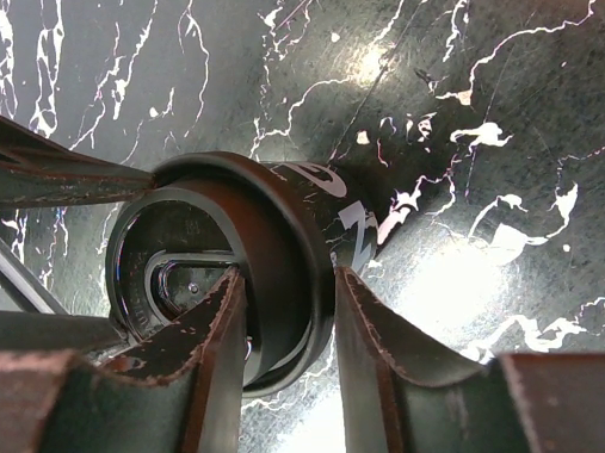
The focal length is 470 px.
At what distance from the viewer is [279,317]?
0.456ft

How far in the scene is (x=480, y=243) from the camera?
20.8 cm

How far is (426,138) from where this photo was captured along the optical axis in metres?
0.209

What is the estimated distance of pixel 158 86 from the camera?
10.88 inches

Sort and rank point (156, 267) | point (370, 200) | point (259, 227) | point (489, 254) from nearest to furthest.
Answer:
point (259, 227) < point (156, 267) < point (489, 254) < point (370, 200)

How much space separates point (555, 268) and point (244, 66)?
0.584 ft

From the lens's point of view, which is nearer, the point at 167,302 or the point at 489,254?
the point at 167,302

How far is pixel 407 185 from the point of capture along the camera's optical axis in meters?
0.218

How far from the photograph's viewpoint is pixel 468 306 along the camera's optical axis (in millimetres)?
218

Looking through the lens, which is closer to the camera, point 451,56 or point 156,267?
point 156,267

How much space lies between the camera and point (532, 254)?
199mm

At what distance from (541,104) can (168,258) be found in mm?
154

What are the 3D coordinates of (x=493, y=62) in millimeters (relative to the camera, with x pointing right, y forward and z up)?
(78, 188, 67)

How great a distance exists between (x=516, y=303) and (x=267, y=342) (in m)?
0.125

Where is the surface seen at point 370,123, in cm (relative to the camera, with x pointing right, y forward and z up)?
(3.2, 21.9, 4.9)

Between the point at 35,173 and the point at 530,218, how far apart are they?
0.600 feet

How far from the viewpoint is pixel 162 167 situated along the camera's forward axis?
16.3 cm

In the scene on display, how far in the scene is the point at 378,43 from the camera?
20.9 cm

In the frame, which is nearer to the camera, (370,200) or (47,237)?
(370,200)

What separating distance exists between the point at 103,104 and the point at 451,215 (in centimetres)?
23.1

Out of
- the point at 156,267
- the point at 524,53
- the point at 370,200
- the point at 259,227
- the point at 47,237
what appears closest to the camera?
the point at 259,227

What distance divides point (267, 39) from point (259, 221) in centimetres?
13.3

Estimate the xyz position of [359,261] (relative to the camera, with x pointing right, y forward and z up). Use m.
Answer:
(0.025, 0.207, -0.015)
